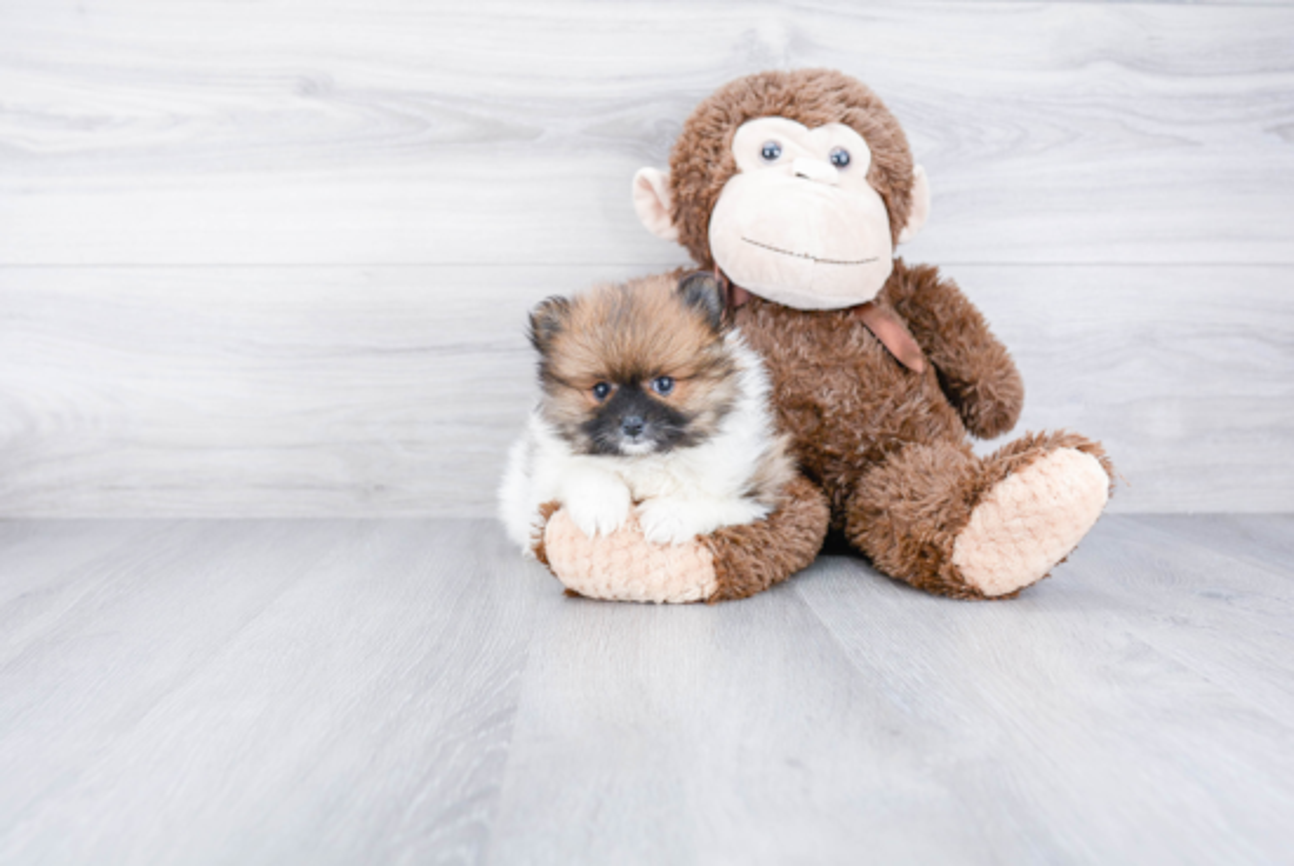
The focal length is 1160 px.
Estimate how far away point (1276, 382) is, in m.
0.842
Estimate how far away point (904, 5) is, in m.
0.804
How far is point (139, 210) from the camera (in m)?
0.810
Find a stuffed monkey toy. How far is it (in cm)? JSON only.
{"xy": [848, 363], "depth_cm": 68.3}
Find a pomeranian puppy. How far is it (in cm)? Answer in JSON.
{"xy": [645, 415], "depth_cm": 58.6}
